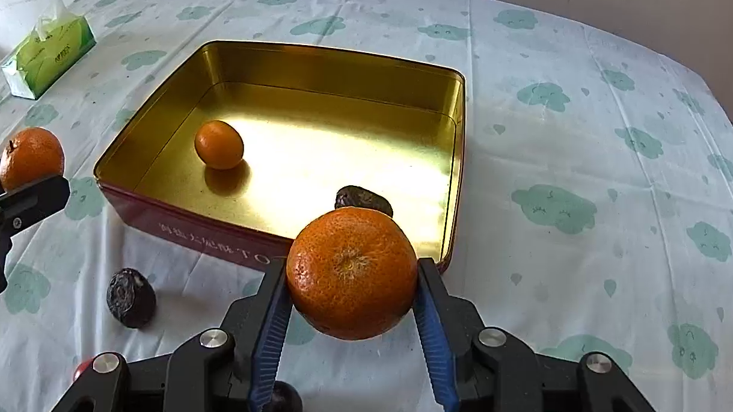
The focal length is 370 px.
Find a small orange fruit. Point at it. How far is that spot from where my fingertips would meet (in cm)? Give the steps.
Where the fingertips would meet: pixel (354, 275), depth ≈ 12.9 cm
Small orange fruit: pixel (219, 144), depth ≈ 25.6 cm
Ahead = object depth - fingertip depth = 25.6 - 12.9 = 12.7 cm
Right of the fingertips ≈ -9.6 cm
Down from the fingertips ≈ -5.8 cm
Total distance = sqrt(ahead^2 + right^2 + down^2) = sqrt(12.7^2 + (-9.6)^2 + (-5.8)^2) = 16.9 cm
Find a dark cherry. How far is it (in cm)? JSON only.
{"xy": [284, 406], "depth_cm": 15.2}
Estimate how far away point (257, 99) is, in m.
0.331
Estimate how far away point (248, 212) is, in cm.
25.1
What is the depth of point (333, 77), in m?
0.316
